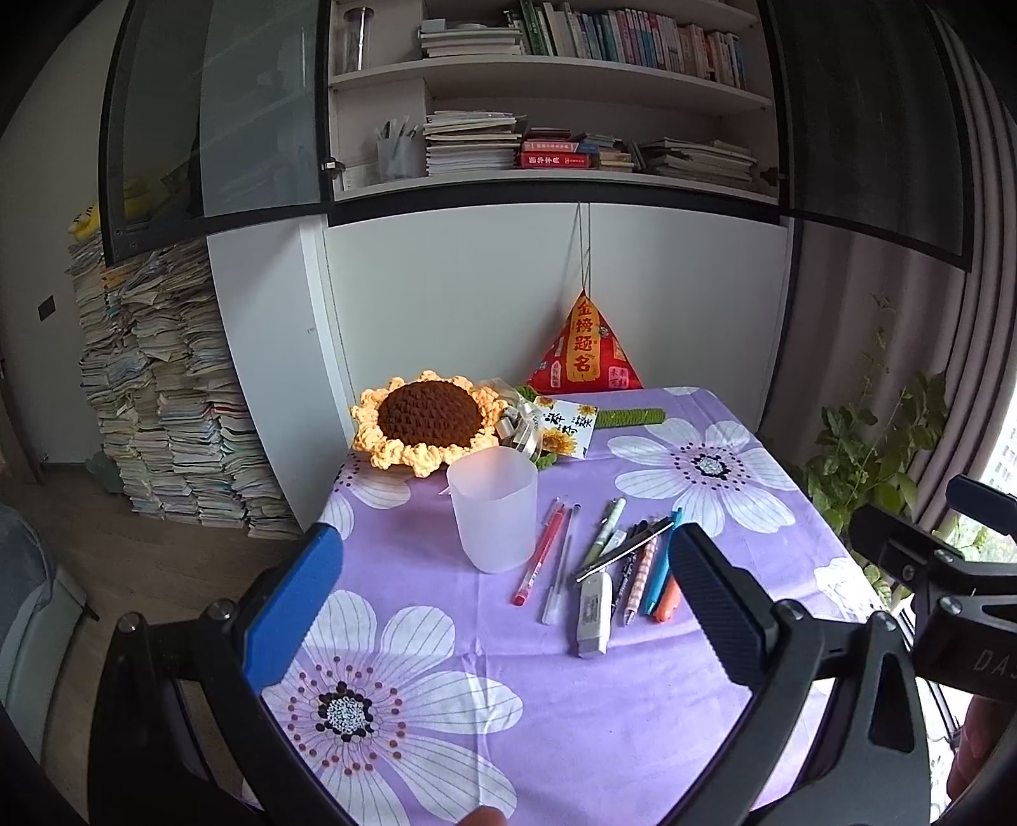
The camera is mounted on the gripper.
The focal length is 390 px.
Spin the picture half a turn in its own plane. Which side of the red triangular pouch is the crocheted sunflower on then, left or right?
right

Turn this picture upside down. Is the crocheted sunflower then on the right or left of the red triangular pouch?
right

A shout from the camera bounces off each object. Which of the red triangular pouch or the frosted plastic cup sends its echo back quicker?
the frosted plastic cup

